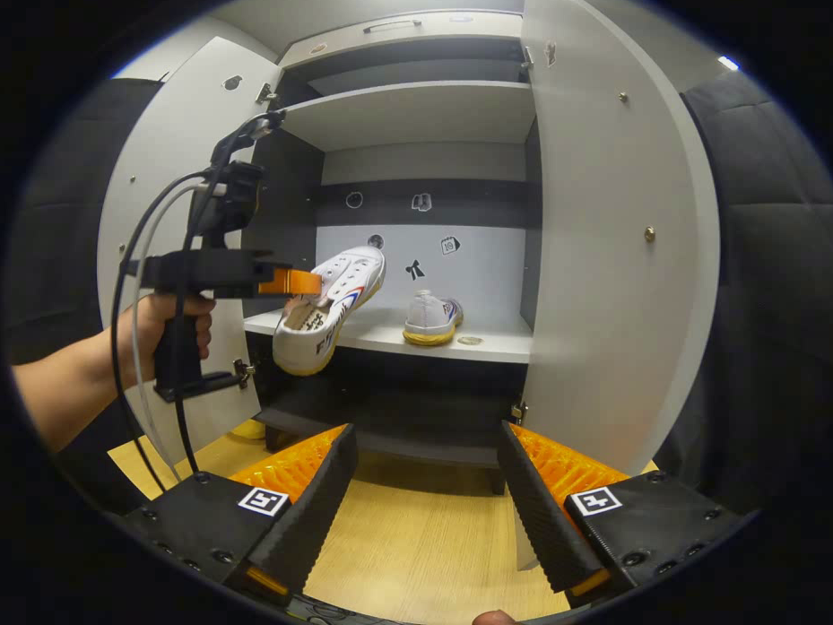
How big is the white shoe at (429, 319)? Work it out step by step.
Real span ~ 6.6 cm
Edge pixels: (407, 312), (455, 328)
Apparent span = sqrt((455 - 407)**2 + (328 - 312)**2) = 51 px
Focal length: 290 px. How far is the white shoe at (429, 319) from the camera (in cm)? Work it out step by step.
Distance from the camera = focal length * real span / apparent span = 290 * 6.6 / 51 = 37.5 cm
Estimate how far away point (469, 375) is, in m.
0.65
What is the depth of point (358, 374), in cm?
68.7
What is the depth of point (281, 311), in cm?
53.5
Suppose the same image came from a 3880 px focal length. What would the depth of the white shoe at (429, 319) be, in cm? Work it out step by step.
Distance from the camera = focal length * real span / apparent span = 3880 * 6.6 / 51 = 502.1 cm
